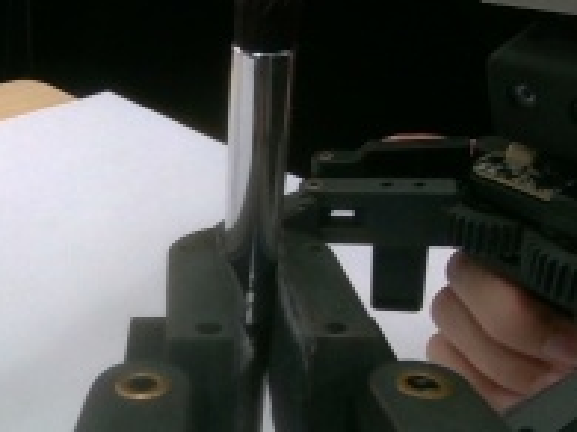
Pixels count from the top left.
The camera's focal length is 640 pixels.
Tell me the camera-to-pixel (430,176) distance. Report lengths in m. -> Looks like 0.220 metres.
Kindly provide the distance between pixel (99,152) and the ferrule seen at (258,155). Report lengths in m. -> I'd say 0.435 metres.
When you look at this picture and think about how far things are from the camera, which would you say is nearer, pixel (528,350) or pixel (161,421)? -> The nearer one is pixel (161,421).
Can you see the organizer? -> nope
